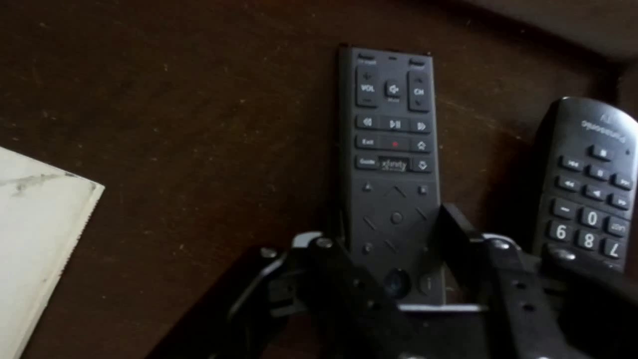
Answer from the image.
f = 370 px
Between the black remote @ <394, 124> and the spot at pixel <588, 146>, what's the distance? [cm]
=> About 9.5 cm.
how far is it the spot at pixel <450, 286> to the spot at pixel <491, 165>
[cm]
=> About 6.7 cm.
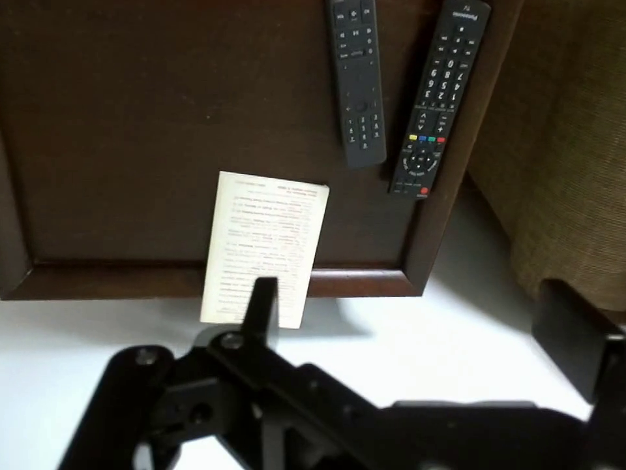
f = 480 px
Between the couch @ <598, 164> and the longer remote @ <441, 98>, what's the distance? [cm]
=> About 24.3 cm.
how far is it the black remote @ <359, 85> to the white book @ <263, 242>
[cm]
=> About 20.5 cm.
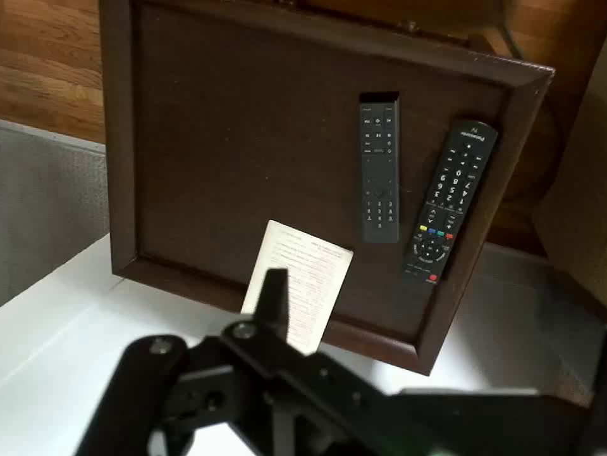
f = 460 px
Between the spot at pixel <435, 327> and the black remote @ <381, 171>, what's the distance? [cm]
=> About 22.7 cm.
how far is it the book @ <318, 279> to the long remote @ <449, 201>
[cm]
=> About 21.2 cm.
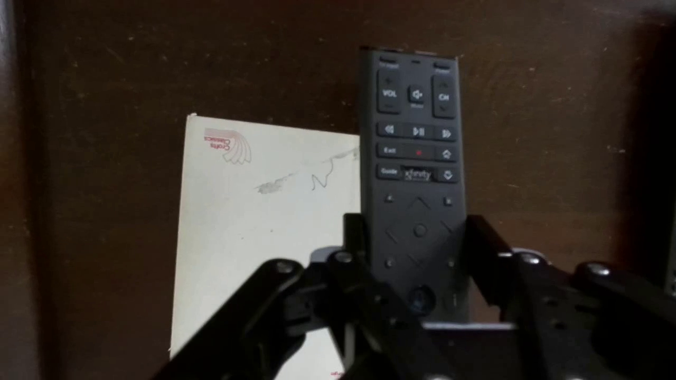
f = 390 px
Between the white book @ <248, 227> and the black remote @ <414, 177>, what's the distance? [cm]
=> About 11.9 cm.
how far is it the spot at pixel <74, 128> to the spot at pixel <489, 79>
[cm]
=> About 25.2 cm.
